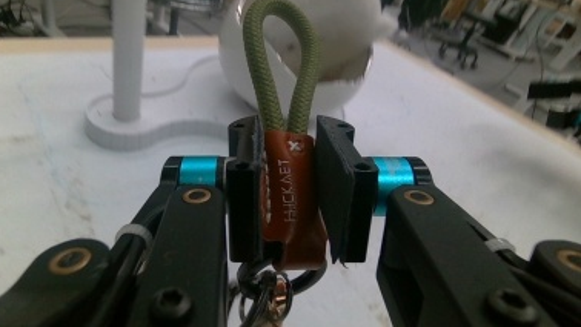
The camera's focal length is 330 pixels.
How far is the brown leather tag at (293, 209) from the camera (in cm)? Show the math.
Physical size: about 4.0 cm
Edge pixels: (288, 133), (297, 269)
Apparent size = sqrt((297 - 288)^2 + (269 - 133)^2) = 136 px
Depth = focal length * physical size / apparent size = 330 * 4.0 / 136 = 9.7 cm
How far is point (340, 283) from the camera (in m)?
0.206
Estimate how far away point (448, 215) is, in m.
0.067
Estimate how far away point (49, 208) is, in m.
0.194
